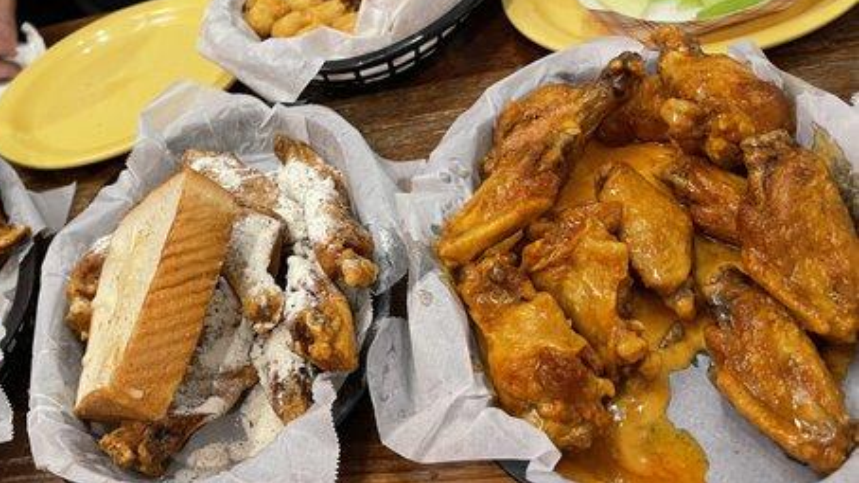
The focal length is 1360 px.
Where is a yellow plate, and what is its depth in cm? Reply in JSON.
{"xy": [578, 25], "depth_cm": 75.9}
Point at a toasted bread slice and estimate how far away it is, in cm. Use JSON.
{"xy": [154, 300], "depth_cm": 60.3}
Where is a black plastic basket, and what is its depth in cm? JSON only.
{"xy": [341, 402], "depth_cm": 59.7}
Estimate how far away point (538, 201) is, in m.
0.610
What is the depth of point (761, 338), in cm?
55.1
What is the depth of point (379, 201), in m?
0.662
